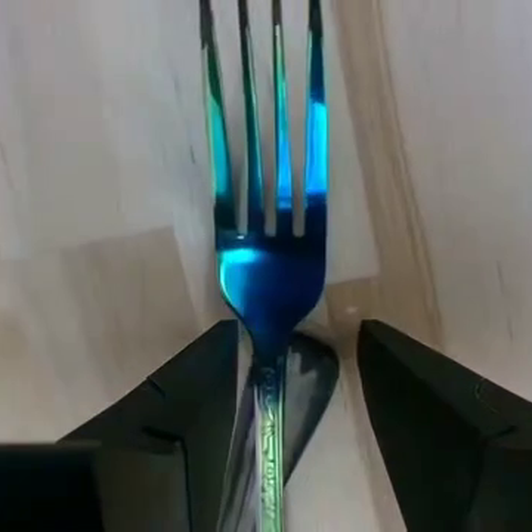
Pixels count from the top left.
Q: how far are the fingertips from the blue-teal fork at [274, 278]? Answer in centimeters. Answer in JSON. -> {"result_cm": 1.9}
